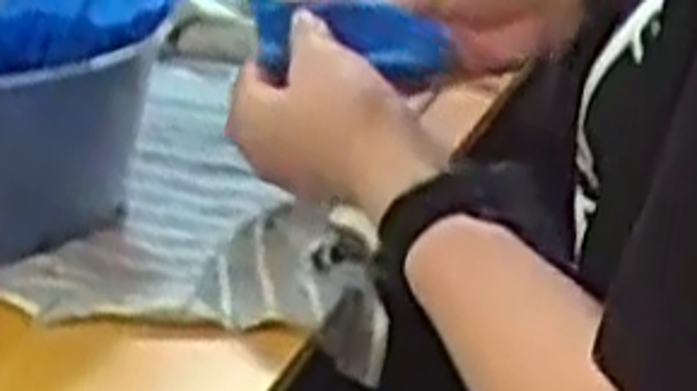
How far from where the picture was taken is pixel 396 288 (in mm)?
706

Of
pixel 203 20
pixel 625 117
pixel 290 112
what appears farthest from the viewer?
pixel 203 20

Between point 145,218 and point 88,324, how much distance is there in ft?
0.36

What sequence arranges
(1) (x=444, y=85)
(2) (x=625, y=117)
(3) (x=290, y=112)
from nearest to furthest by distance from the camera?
(2) (x=625, y=117) < (3) (x=290, y=112) < (1) (x=444, y=85)

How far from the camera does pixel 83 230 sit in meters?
0.79

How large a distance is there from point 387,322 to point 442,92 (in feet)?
0.60

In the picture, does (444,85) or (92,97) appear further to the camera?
(444,85)

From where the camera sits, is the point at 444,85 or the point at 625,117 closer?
the point at 625,117

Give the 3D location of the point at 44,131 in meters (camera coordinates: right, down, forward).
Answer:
(-0.138, -0.029, 0.724)

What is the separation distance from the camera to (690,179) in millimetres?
667

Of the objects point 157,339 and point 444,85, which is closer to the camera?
point 157,339

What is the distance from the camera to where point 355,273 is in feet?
2.38

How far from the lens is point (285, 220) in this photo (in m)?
0.76

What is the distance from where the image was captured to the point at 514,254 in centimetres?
63.6

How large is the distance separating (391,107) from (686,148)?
0.13 metres

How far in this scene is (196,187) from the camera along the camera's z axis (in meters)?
0.82

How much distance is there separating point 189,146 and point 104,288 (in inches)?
6.36

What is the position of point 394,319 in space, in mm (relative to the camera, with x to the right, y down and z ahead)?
(20, 55, 711)

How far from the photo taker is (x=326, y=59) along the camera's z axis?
0.71 meters

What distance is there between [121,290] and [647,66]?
0.819ft

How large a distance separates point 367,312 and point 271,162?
8.7 cm

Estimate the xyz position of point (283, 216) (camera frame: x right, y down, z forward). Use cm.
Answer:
(-3.1, 1.0, 76.2)

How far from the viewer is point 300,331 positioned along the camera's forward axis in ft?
2.28
